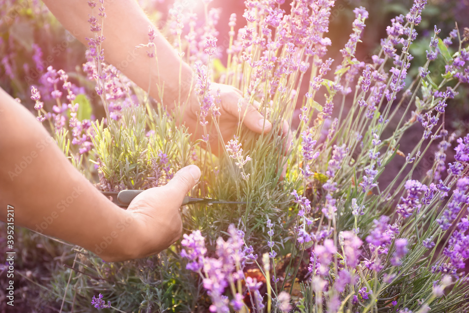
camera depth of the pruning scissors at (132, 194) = 0.55 m
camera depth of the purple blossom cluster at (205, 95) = 0.53 m
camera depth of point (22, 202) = 0.43 m
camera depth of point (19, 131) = 0.41 m
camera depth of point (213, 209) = 0.59 m
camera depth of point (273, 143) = 0.57 m
